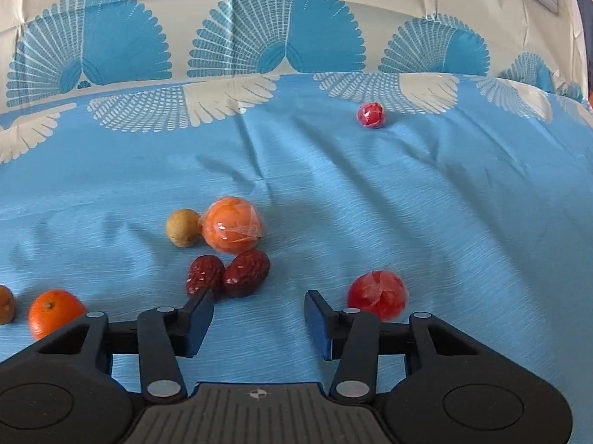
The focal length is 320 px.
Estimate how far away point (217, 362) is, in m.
0.149
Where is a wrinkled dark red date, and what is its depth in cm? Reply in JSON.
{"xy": [248, 269], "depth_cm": 17.9}
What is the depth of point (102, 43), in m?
0.363
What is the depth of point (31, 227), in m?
0.223
